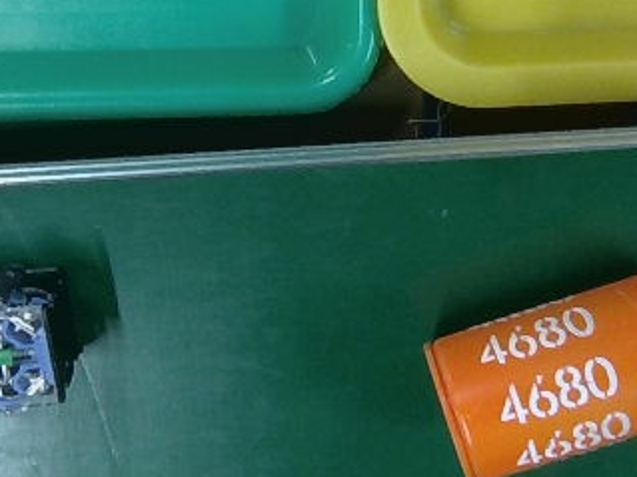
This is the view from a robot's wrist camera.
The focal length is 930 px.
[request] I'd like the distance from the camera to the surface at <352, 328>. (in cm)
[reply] That's 29.4 cm.
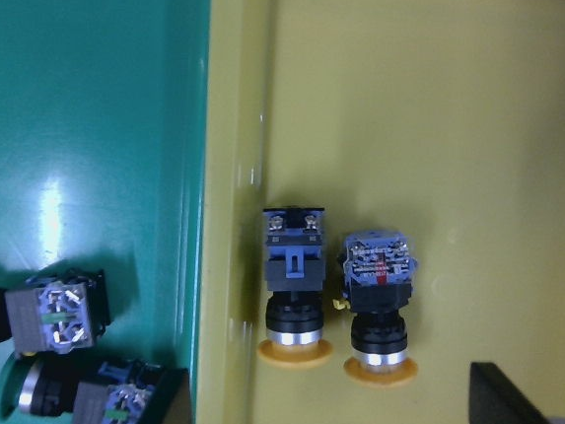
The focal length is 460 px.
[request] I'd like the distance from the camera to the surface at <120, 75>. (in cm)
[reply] That's 23.2 cm.
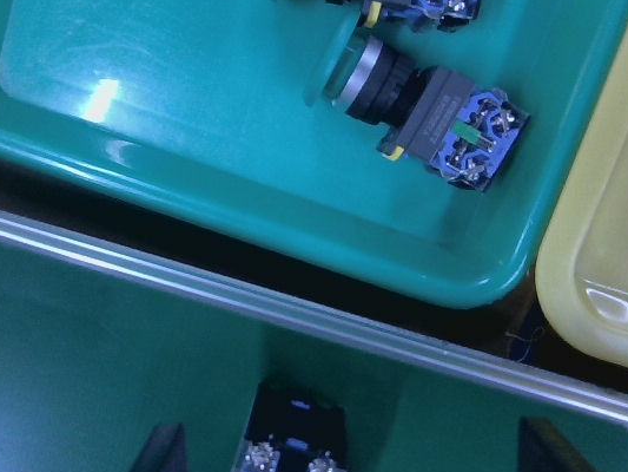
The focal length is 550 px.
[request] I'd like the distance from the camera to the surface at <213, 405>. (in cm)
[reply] That's 17.8 cm.
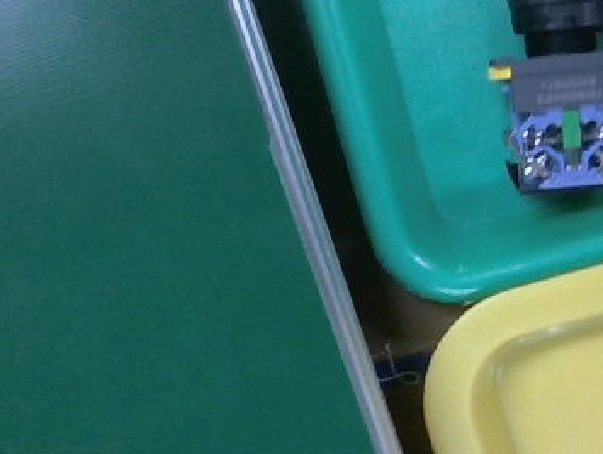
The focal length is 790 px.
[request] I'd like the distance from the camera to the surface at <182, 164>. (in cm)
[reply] That's 20.1 cm.
